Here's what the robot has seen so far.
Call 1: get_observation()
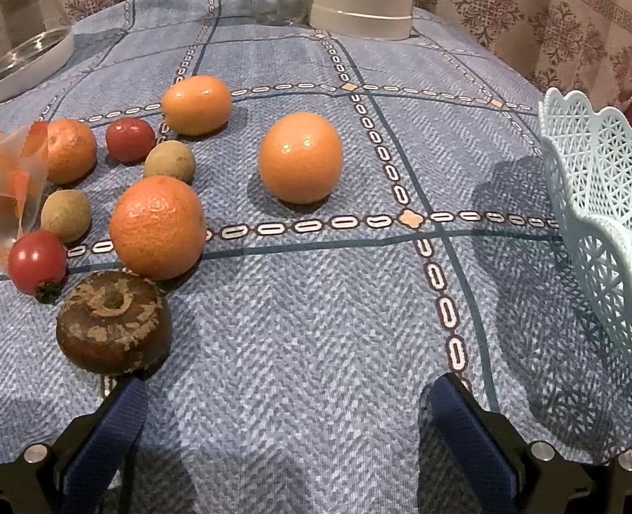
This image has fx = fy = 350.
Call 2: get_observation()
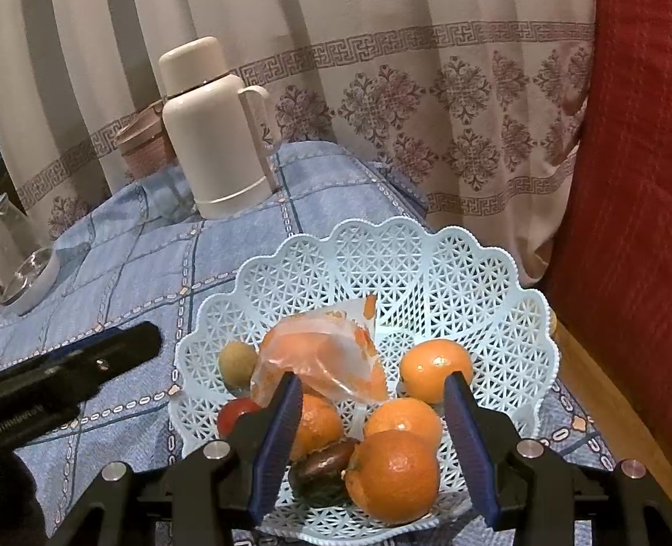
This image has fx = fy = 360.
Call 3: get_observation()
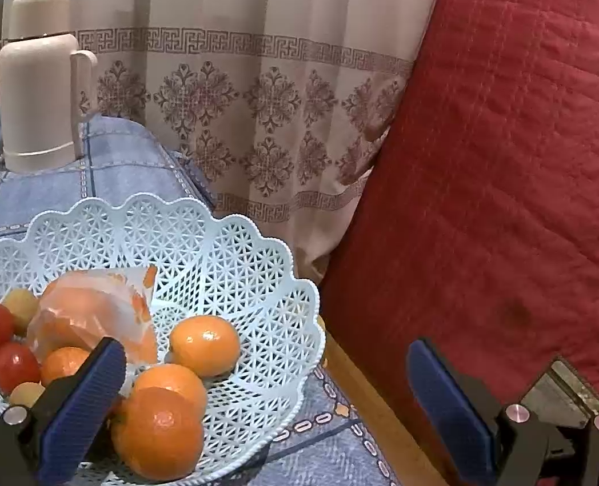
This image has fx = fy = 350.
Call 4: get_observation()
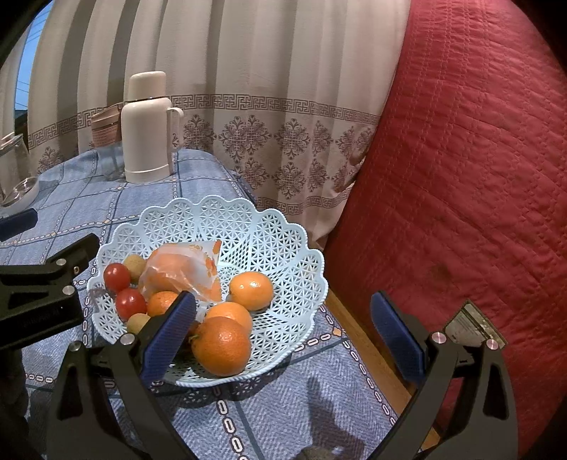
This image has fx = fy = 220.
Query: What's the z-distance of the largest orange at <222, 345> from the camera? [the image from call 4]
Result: 10.6 centimeters
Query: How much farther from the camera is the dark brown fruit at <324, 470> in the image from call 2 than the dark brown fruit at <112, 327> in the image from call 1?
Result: 4.5 centimeters
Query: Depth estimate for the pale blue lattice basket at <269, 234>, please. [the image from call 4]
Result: 25.1 centimeters
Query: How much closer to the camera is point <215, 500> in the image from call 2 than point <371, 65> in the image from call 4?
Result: 60.9 centimeters
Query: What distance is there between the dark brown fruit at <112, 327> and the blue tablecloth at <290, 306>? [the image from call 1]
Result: 6.2 centimeters
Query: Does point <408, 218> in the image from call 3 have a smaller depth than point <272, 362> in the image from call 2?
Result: Nope
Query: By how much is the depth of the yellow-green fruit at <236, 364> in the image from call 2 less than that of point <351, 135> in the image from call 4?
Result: 61.7 centimeters
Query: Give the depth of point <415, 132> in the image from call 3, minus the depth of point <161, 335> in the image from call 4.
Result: 85.8 centimeters
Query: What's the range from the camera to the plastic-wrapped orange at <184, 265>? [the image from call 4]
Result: 17.4 centimeters
